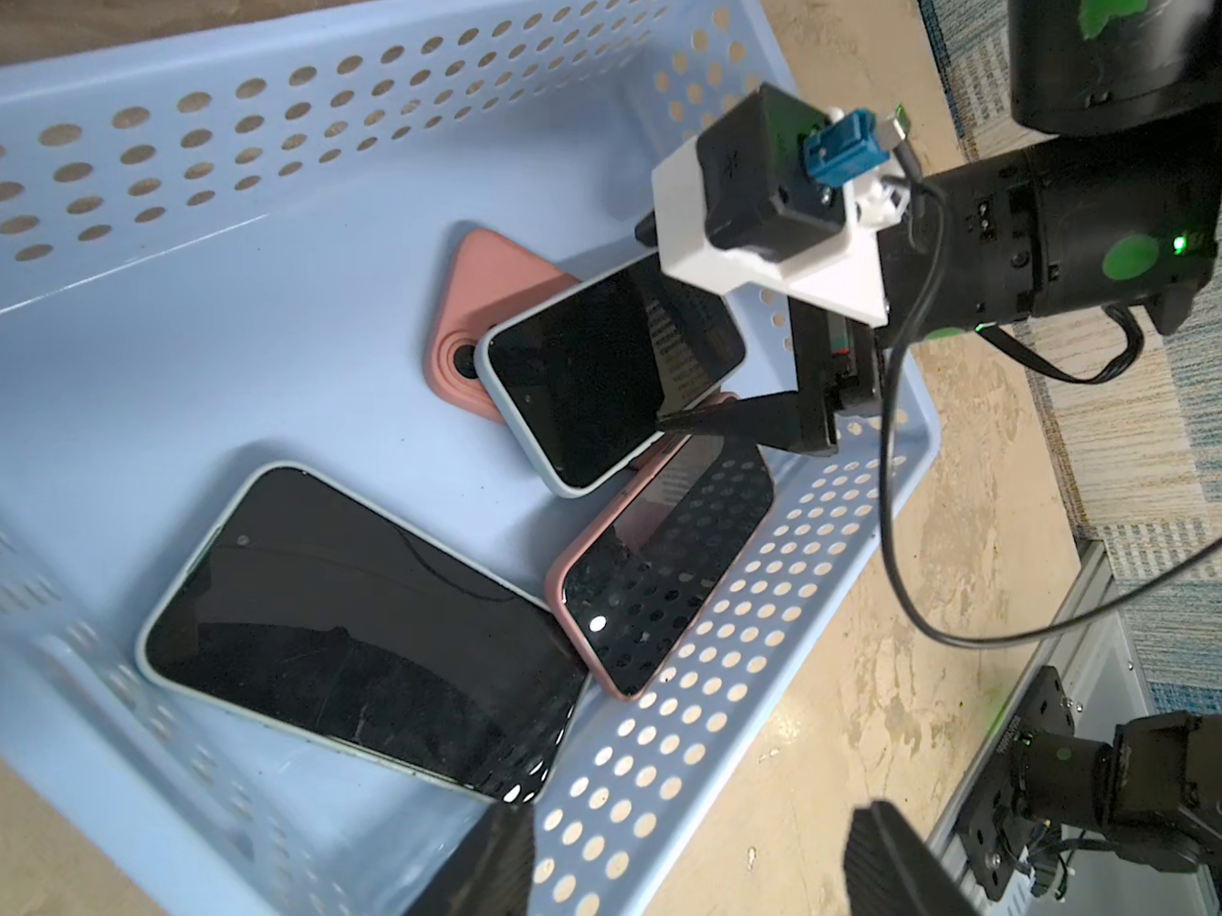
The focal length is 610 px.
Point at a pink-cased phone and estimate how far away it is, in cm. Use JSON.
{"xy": [502, 281], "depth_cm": 26.5}
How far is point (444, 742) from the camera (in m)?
0.226
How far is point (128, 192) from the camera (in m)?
0.169
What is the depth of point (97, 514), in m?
0.182
